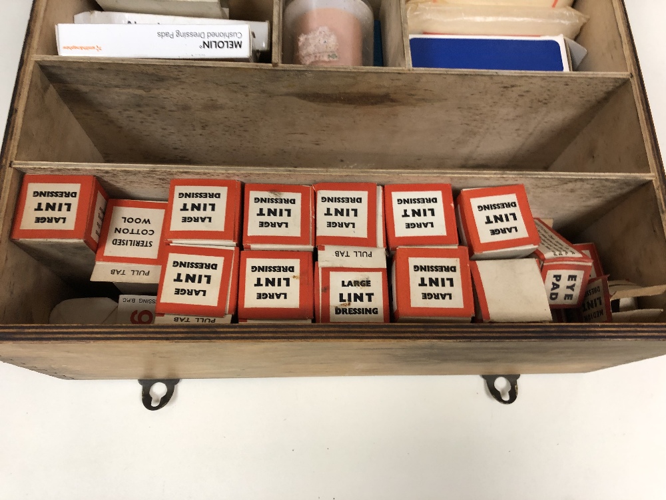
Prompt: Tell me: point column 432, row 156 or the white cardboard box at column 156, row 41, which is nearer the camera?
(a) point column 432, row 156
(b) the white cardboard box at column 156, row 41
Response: b

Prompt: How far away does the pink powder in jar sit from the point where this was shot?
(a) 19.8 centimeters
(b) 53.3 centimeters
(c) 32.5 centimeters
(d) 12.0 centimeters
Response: c

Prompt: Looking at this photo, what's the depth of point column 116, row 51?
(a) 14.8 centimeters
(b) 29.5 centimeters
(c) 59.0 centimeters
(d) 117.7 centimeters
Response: b

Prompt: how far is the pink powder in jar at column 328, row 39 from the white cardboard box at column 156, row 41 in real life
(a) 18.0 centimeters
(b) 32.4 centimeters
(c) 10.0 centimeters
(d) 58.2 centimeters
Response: c

